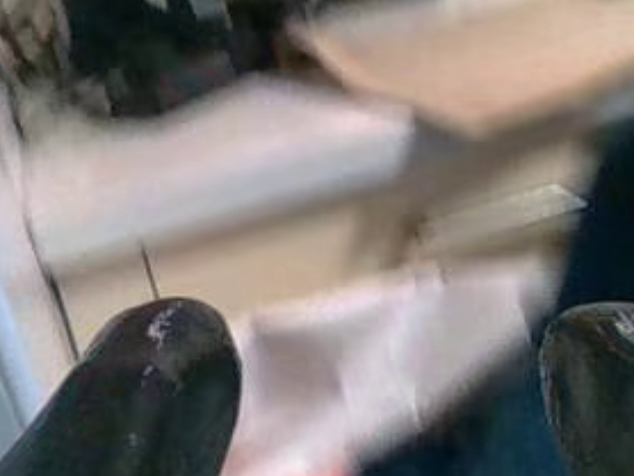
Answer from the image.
Is the spot at column 379, row 267 further away from the camera than the spot at column 530, row 17? no
What's the distance from my viewpoint to the spot at column 603, row 347? 3.5in
Depth estimate for the spot at column 256, row 85, please. 30.2in
For this photo, is the spot at column 165, row 21 or the spot at column 183, row 386 closer to the camera? the spot at column 183, row 386
How far does the camera sit from the spot at column 386, row 260? 25.0in
How long would a straight line from the spot at column 165, row 21 to the spot at column 530, row 17 be? 12.8in
